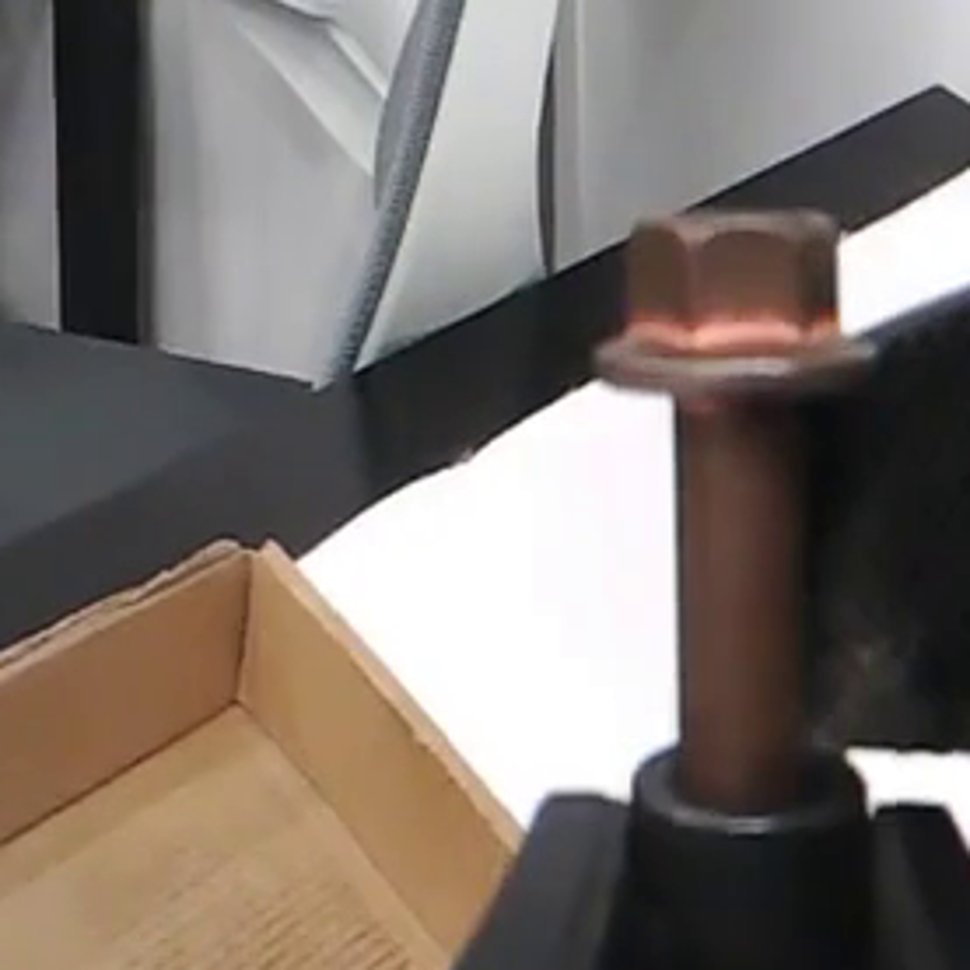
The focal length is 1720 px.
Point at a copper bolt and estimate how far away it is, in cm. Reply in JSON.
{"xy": [733, 288], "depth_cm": 9.6}
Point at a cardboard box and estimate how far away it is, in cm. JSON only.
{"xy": [187, 796], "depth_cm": 41.9}
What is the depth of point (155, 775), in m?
0.422
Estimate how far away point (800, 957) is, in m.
0.100
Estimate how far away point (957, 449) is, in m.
0.101
